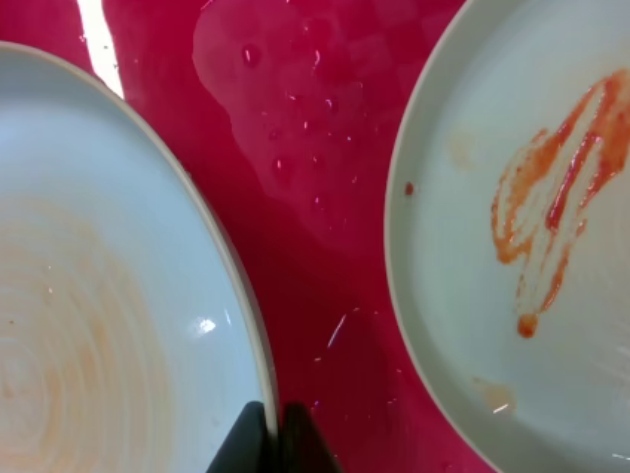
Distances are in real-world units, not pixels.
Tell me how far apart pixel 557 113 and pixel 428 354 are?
0.082 metres

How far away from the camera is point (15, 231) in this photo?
127 millimetres

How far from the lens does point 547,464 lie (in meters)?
0.156

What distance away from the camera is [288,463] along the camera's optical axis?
6.8cm

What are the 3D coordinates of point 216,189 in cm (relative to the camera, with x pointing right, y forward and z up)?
(-3.3, 16.0, 1.6)

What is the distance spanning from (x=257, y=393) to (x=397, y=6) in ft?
0.423

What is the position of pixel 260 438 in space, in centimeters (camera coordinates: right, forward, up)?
(-0.9, 7.6, -3.2)

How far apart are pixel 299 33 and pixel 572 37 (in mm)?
81

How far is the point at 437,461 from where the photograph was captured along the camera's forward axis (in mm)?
161

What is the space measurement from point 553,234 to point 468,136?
0.040 m

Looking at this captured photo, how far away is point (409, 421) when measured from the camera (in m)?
0.161

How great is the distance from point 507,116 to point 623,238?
51 mm

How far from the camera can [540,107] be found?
14.8 centimetres

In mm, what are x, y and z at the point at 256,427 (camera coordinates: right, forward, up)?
(-10, 78, -32)

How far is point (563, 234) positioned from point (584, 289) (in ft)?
0.060

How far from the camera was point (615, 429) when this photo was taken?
0.157 meters

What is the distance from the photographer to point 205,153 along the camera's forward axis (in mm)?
160

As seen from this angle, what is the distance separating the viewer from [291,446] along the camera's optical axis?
72mm
